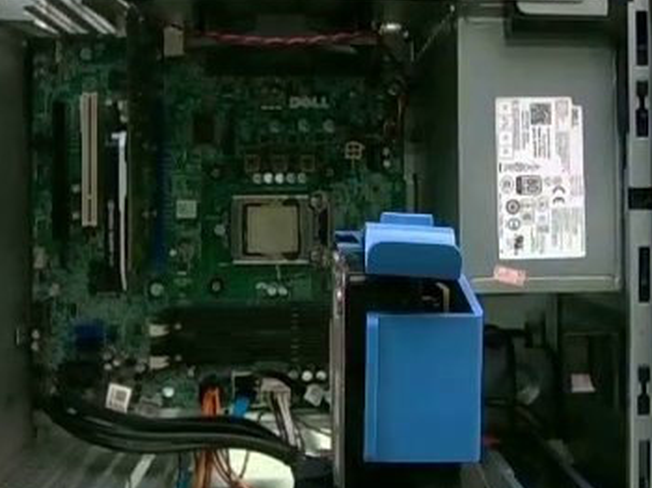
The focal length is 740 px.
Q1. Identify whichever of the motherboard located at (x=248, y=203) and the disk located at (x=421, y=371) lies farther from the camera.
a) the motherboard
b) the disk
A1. a

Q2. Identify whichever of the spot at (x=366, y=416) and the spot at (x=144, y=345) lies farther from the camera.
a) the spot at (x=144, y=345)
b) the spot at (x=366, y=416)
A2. a

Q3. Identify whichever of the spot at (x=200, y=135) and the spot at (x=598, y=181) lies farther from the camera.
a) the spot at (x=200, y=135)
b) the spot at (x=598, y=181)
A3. a

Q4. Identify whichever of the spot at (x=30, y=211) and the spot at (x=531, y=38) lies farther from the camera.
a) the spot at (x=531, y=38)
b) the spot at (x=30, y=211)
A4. b

